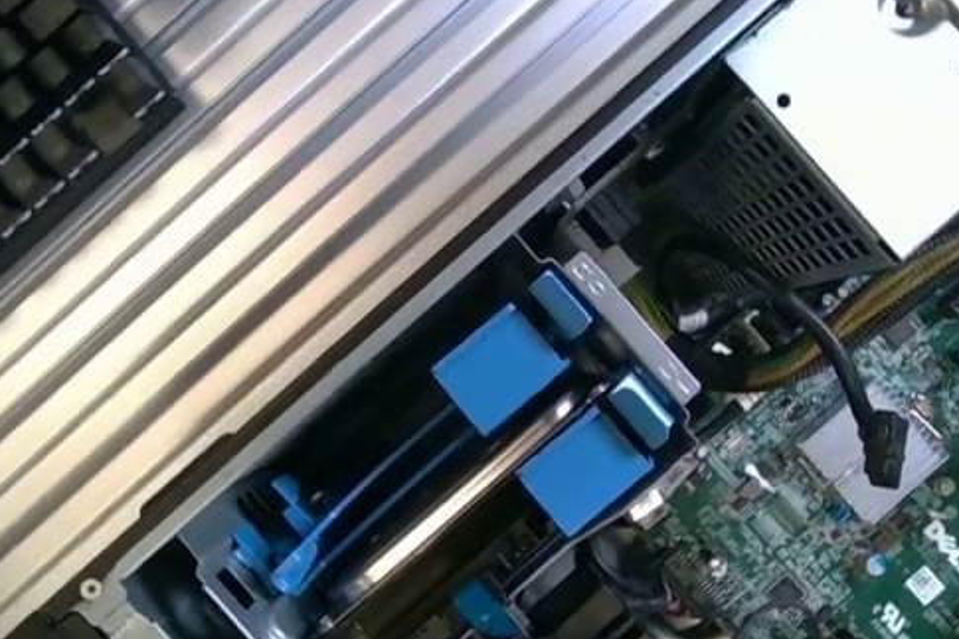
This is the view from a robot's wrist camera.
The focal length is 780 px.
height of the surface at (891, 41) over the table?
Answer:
It's 172 mm up.
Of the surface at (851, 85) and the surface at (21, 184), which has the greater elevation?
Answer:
It's the surface at (851, 85).
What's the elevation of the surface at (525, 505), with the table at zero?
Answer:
It's 159 mm up.
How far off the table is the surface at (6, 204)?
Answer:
Its height is 33 mm.
